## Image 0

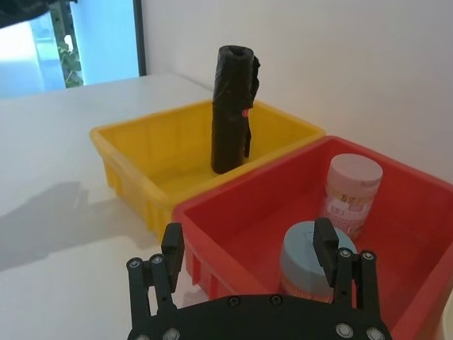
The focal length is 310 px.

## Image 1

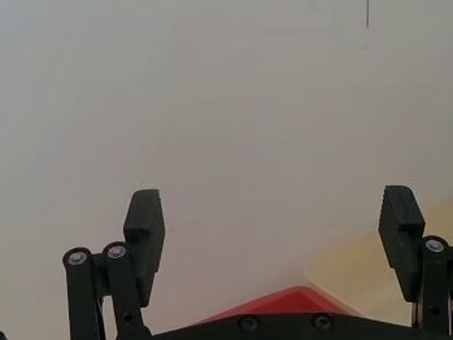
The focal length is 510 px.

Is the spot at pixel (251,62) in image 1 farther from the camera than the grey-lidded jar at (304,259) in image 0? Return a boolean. True
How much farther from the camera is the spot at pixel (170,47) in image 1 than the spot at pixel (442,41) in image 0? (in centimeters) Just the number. 14.4
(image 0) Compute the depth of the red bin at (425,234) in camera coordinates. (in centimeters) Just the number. 32.4
